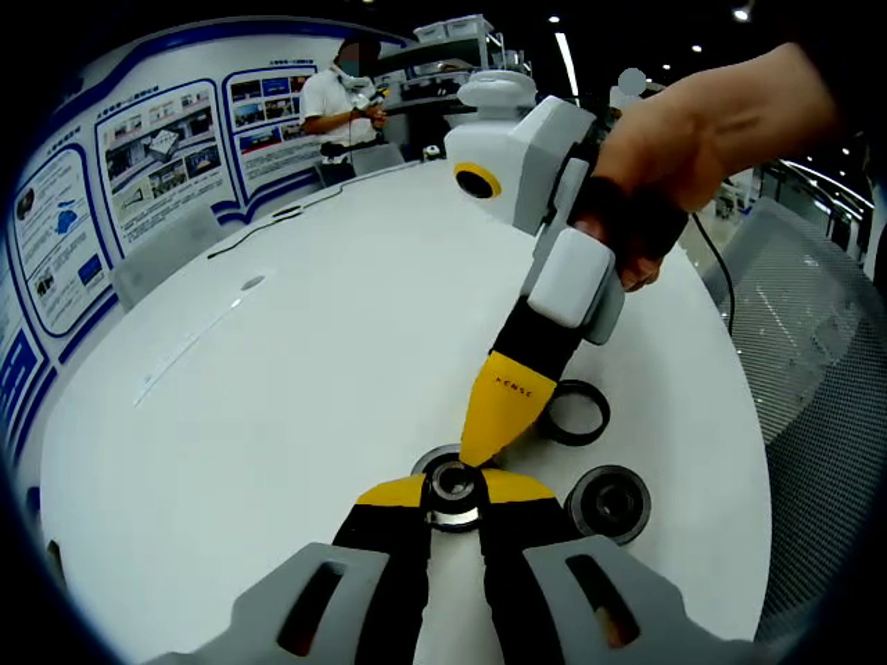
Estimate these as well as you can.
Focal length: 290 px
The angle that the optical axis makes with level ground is 39°.
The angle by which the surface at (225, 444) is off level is 0°.
